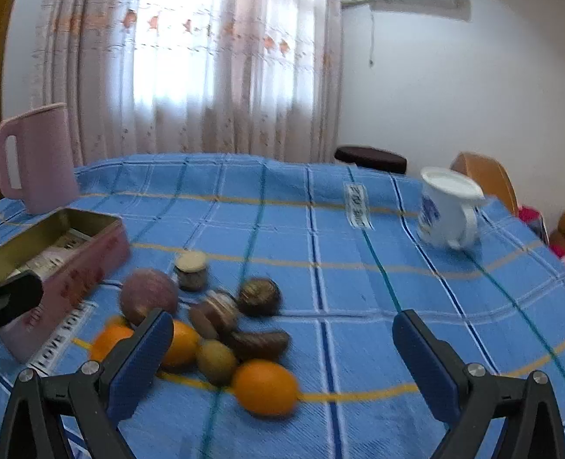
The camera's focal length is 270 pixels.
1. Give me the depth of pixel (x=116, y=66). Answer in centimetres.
83.4
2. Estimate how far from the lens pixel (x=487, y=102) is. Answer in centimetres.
157.8
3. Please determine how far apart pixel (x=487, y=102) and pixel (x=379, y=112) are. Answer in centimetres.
104.8
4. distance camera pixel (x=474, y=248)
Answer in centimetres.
31.9
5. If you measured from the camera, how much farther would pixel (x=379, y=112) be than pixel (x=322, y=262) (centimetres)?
191.2
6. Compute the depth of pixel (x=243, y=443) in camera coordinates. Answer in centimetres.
11.6
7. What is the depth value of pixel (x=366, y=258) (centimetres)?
30.6
